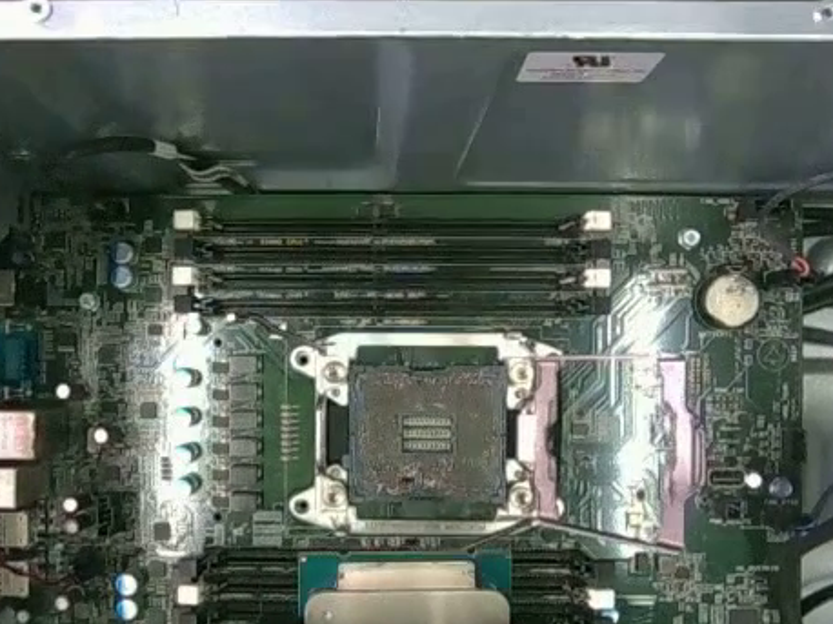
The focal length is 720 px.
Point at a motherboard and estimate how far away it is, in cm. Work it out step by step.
Pixel: (275, 382)
Edge pixels: (37, 454), (803, 456)
Size in pixels = sqrt((803 - 37)^2 + (456 - 454)^2) = 766 px
Real size: about 28.3 cm
Depth = focal length * real size / size in pixels = 720 * 28.3 / 766 = 26.6 cm
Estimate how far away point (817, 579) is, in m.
0.286
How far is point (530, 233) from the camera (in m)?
0.272
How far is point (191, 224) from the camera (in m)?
0.259
